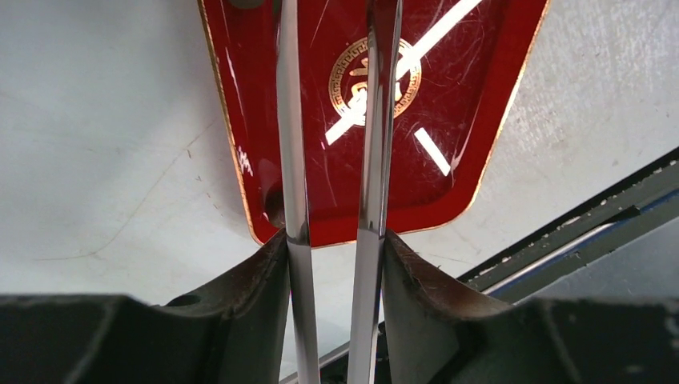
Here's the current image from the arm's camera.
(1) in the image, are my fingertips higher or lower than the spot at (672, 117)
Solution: lower
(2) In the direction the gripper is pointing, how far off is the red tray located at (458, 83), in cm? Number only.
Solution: 10.8
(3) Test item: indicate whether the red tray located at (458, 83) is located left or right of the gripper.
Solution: right
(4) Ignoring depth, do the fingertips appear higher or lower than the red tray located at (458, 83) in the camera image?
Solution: lower
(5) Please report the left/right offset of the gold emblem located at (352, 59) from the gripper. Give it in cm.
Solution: right by 0.9
